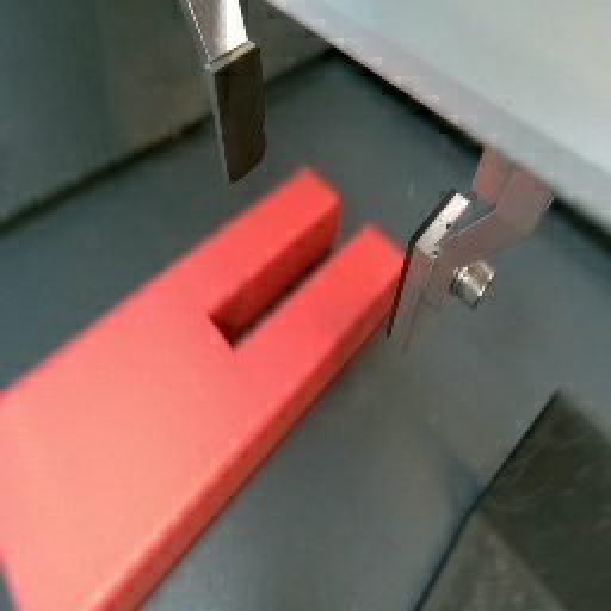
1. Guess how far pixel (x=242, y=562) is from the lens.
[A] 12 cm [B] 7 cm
A
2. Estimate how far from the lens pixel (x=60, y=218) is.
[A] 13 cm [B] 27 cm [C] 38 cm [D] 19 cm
D
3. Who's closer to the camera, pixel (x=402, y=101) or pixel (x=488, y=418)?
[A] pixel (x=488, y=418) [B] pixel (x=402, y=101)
A
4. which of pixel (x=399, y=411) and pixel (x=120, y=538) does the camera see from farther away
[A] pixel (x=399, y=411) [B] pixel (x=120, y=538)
A
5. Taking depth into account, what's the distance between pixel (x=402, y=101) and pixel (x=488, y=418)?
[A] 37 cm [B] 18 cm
B
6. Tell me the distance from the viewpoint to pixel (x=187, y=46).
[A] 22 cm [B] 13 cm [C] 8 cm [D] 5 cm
A
